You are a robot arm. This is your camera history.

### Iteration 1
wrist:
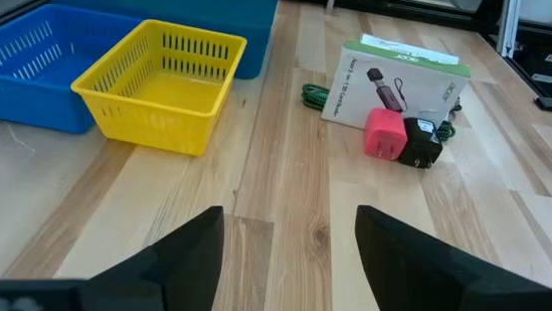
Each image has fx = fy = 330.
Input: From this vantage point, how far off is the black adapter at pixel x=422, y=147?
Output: Depth: 30.2 centimetres.
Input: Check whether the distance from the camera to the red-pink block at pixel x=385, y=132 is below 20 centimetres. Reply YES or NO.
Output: NO
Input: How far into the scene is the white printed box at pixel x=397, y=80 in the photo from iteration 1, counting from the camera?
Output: Close to 31.3 centimetres.
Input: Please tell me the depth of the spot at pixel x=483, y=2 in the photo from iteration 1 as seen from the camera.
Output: Maybe 67.2 centimetres.

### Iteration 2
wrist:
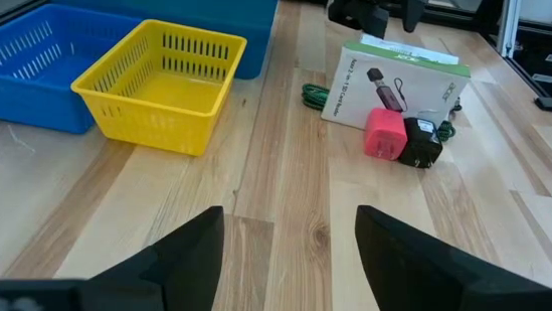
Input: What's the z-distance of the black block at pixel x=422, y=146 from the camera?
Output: It's 30.2 centimetres away.
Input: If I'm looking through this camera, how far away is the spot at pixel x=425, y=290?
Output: Roughly 6.9 centimetres from the viewpoint.

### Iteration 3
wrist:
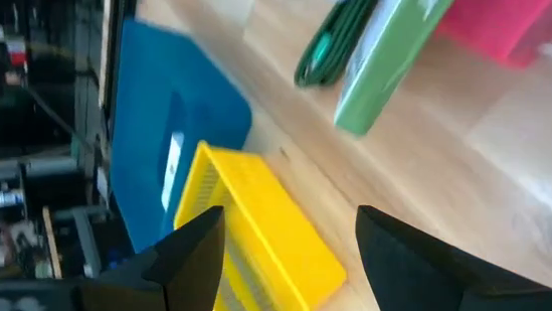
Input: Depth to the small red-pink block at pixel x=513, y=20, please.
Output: Estimated at 11.6 centimetres.
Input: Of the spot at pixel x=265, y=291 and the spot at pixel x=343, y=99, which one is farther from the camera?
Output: The spot at pixel x=265, y=291 is farther.
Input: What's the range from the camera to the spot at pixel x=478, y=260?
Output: The depth is 6.9 centimetres.
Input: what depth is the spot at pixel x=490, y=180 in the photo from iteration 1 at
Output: About 32.8 centimetres.

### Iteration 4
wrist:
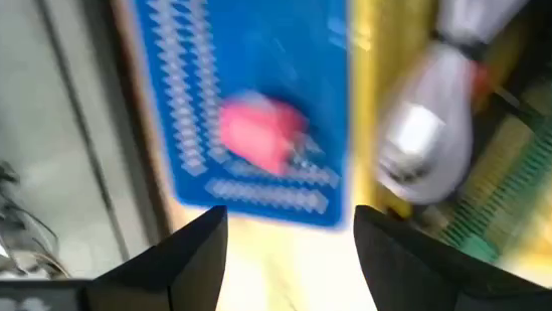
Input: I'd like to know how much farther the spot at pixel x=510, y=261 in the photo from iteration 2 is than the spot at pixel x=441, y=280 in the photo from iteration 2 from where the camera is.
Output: Close to 19.3 centimetres.
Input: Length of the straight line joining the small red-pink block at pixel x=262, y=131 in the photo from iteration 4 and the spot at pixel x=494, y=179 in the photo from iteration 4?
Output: roughly 11.6 centimetres

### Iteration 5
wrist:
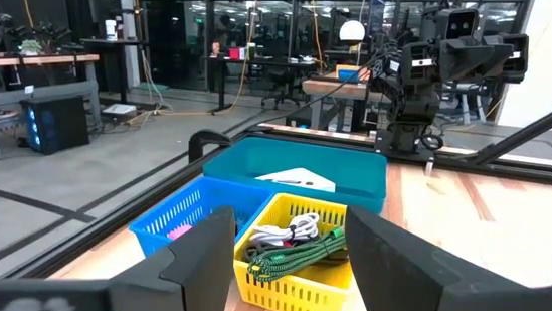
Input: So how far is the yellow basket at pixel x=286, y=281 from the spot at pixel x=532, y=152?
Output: Close to 400.5 centimetres.
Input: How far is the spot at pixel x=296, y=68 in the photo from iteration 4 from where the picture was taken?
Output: I'd estimate 20.4 centimetres.
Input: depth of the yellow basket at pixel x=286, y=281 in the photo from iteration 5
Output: Roughly 27.6 centimetres from the viewpoint.
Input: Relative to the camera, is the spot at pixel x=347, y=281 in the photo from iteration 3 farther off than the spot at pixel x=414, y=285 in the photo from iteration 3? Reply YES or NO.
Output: YES
